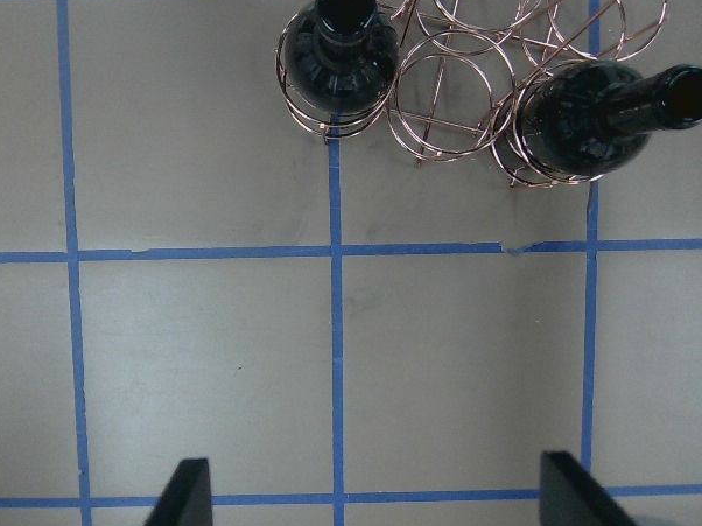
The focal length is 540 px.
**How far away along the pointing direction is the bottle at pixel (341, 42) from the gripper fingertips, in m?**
0.099 m

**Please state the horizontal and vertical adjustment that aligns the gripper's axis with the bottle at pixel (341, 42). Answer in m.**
0.008 m left; 0.152 m up

